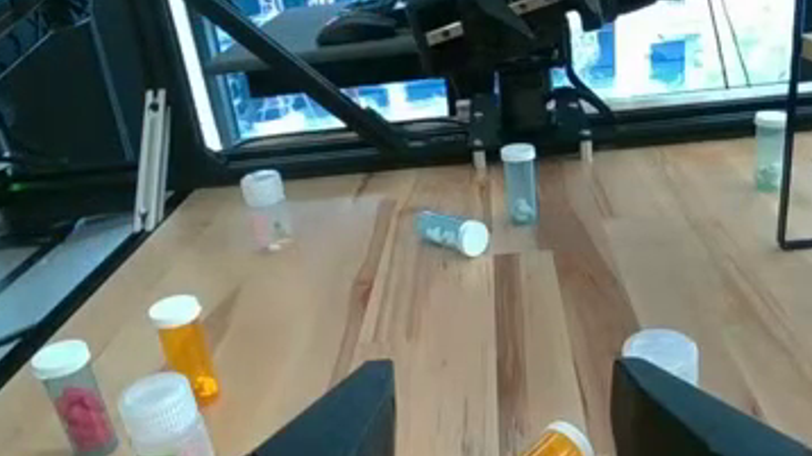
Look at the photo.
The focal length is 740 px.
As seen from the camera, a string stretched from the gripper to the white cap at 64,355 would run in which direction, right or left? Left
Which side edge of the image, left or right, would the orange bottle at 175,316 reach first if pushed sideways along the shortest route out? Left
If you ran np.fliplr on the photo, which side would the white cap at 64,355 appear on, left or right? Right
Placing a thin print of this photo face up on a lightbox and looking down, which side would the orange bottle at 175,316 appear on: right or left? Left
